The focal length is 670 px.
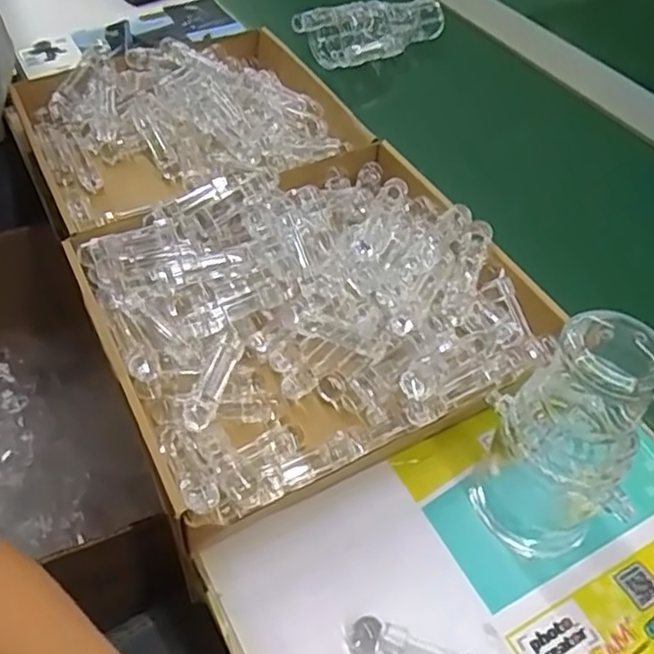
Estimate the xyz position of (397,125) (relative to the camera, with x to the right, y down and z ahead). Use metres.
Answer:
(0.094, -0.268, 0.881)

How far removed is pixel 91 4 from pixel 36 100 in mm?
436

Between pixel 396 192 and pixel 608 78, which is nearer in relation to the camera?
pixel 396 192

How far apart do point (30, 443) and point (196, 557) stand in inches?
16.95

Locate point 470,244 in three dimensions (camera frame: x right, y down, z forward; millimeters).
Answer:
(115, -66, 540)

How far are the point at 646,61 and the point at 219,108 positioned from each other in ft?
3.385

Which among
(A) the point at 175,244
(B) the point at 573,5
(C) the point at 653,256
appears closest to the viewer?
(A) the point at 175,244

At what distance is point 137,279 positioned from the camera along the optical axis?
20.07 inches

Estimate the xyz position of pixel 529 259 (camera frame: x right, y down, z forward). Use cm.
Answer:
(26.6, -8.9, 89.1)

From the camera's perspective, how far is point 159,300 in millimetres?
515

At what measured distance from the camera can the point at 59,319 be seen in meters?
0.976

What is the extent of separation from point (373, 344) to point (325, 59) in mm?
489

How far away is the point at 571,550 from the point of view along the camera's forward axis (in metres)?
0.456

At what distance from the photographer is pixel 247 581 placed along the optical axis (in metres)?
0.433

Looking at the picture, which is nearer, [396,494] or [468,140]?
[396,494]

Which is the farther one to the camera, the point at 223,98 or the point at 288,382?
the point at 223,98

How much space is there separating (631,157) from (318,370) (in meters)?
0.539

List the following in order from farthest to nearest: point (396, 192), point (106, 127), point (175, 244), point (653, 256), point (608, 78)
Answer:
point (608, 78) > point (653, 256) > point (106, 127) > point (396, 192) > point (175, 244)

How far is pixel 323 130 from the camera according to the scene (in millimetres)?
683

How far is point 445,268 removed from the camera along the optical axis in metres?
0.535

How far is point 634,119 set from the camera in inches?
39.59

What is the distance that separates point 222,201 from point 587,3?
3.810 ft

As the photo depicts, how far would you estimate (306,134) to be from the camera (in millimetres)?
685
